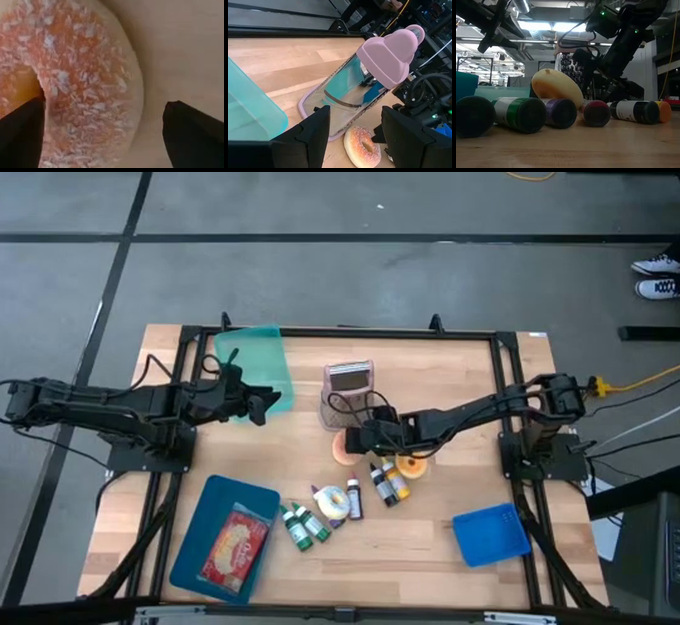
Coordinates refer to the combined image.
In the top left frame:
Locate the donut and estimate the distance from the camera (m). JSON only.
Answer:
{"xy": [62, 88], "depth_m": 0.113}

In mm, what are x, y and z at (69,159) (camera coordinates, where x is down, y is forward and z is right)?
(31, 117, -18)

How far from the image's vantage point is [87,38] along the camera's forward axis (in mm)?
110

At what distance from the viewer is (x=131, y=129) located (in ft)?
0.388

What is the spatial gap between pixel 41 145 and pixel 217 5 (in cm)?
8.6

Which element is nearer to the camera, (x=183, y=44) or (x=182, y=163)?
(x=182, y=163)

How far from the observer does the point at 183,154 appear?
93mm

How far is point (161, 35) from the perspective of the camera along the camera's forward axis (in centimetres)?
12.2

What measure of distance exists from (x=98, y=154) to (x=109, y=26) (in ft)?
0.173

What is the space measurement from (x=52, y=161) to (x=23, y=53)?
48 mm

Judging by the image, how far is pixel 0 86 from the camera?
4.82 inches

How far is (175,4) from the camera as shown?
0.118 meters

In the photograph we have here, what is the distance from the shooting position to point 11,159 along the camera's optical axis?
0.068 m

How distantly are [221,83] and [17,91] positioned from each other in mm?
86

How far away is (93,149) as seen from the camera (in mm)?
116

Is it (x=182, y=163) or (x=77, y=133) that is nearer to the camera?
(x=182, y=163)

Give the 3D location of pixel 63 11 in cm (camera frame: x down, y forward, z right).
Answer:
(-3.0, 11.2, -2.0)
